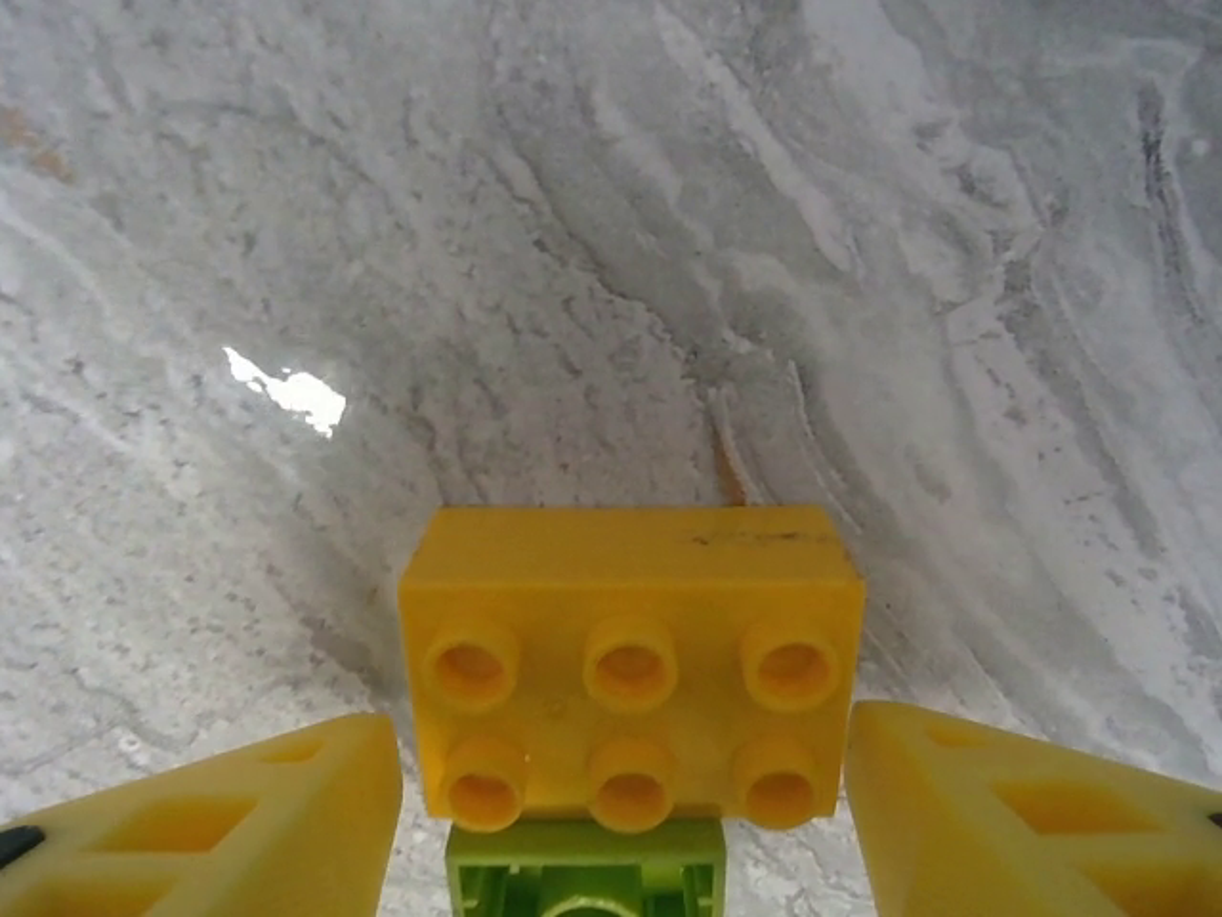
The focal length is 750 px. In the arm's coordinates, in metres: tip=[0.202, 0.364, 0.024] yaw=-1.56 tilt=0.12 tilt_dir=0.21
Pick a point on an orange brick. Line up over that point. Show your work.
Orange brick: at (627, 612)
Going straight down, the gripper lands at: (622, 741)
Error right in the picture ≈ 0.001 m
Error up in the picture ≈ 0.024 m
Picture right, in the arm's axes = (cos(yaw), sin(yaw)) = (cos(-1.56), sin(-1.56)) = (0.011, -1.000)
Picture up, in the arm's axes = (-sin(yaw), cos(yaw)) = (1.000, 0.011)
Move = error right × picture right + error up × picture up = 0.001 × (0.011, -1.000) + 0.024 × (1.000, 0.011) = (0.024, -0.001) m
New position = tip + move = (0.202, 0.364) + (0.024, -0.001) = (0.226, 0.363) m
Distance to move = √(0.024² + (-0.001)²) = 0.024 m
Lined up already (within 0.02 m)? 0.024 ≥ 0.02, so no
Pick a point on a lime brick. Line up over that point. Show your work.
Lime brick: at (585, 875)
Going straight down, the gripper lands at: (622, 741)
Error right in the picture ≈ -0.005 m
Error up in the picture ≈ -0.012 m
Picture right, in the arm's axes = (cos(yaw), sin(yaw)) = (cos(-1.56), sin(-1.56)) = (0.011, -1.000)
Picture up, in the arm's axes = (-sin(yaw), cos(yaw)) = (1.000, 0.011)
Move = error right × picture right + error up × picture up = -0.005 × (0.011, -1.000) + (-0.012) × (1.000, 0.011) = (-0.012, 0.005) m
New position = tip + move = (0.202, 0.364) + (-0.012, 0.005) = (0.190, 0.369) m
Distance to move = √((-0.012)² + 0.005²) = 0.013 m
Lined up already (within 0.02 m)? 0.013 < 0.02, so yes
